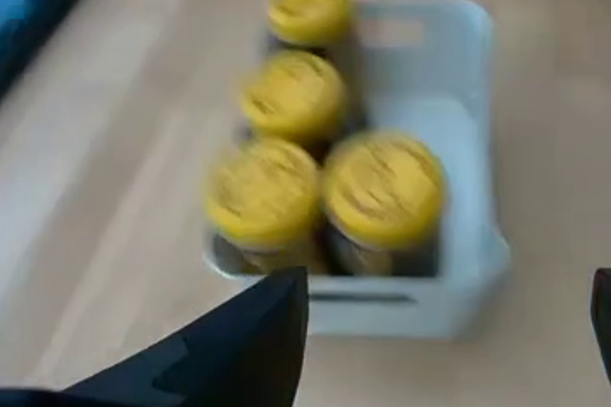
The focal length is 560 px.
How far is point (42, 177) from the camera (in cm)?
39.2
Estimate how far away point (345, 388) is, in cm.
29.2
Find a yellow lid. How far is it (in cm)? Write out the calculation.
Position in the image: (387, 179)
Endpoints: (323, 190), (443, 190)
Span in pixels = 443 − 323 = 120 px
True span ≈ 4.8 cm
Depth = focal length × true span ÷ span in pixels = 560 × 4.8 ÷ 120 = 22.4 cm
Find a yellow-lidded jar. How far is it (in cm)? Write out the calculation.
Position in the image: (296, 95)
Endpoints: (250, 80), (342, 118)
Span in pixels = √((342 − 250)² + (118 − 80)²) = 100 px
True span ≈ 4.9 cm
Depth = focal length × true span ÷ span in pixels = 560 × 4.9 ÷ 100 = 27.4 cm
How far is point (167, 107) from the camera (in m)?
0.424
